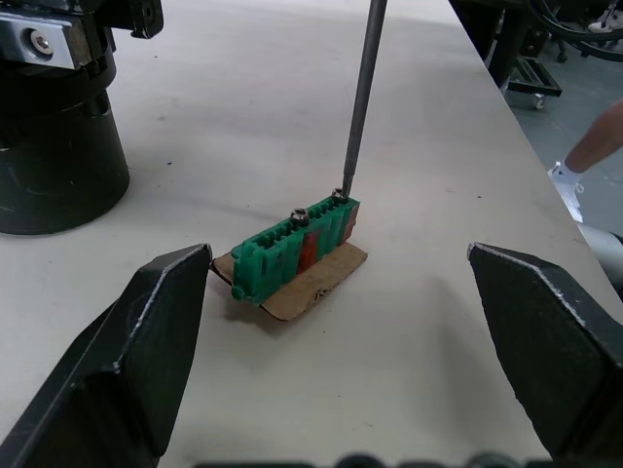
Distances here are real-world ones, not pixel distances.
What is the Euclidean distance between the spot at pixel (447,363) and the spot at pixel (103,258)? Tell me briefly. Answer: My estimate is 10 cm.
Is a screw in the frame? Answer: Yep
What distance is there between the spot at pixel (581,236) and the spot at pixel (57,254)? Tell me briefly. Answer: Somewhere around 17 cm.
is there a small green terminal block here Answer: Yep
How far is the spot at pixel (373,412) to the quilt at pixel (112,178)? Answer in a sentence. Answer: This image doesn't seem to have a quilt in it.
